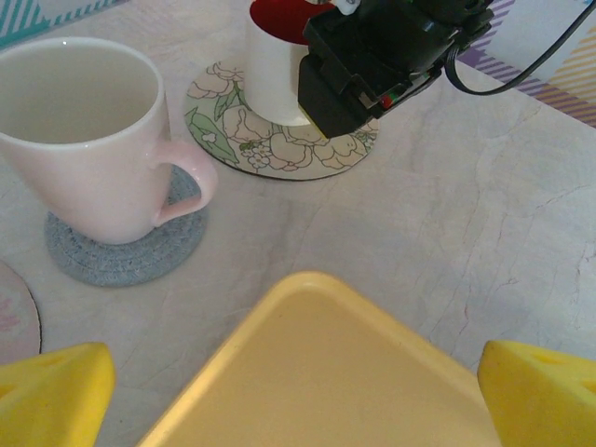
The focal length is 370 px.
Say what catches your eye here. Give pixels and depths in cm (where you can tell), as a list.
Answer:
- pink cup (84, 140)
- grey coaster (121, 256): 23.6 cm
- floral coaster (233, 130): 31.7 cm

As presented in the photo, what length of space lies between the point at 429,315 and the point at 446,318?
0.48 inches

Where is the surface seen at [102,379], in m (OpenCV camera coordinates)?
(-0.047, 0.038, 0.089)

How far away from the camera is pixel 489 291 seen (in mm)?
266

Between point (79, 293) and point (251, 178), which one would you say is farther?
point (251, 178)

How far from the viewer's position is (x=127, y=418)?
191mm

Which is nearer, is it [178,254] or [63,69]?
[63,69]

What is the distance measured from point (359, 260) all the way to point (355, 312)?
4.3cm

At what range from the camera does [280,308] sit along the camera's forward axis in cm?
23.3

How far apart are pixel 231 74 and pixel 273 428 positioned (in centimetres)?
31.0

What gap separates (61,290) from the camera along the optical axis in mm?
224

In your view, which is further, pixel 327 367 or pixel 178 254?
pixel 178 254

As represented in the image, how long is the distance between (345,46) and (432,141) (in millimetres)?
178

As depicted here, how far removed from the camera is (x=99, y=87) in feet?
0.658

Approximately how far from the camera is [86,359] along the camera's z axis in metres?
0.083

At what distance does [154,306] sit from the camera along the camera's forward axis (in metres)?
0.226

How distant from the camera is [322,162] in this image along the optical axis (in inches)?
12.23

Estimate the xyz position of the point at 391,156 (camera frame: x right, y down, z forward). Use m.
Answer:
(0.089, -0.061, 0.330)
